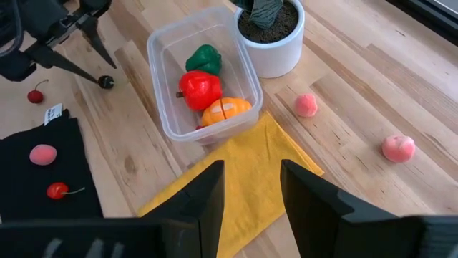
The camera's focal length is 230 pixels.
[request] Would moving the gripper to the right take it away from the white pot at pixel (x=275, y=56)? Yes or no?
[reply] No.
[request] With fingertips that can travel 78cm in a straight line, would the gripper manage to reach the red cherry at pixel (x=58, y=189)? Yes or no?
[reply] Yes.
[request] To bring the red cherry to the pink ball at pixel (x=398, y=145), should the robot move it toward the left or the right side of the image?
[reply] Right.
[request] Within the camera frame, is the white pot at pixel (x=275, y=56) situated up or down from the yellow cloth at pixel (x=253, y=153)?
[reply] Up.
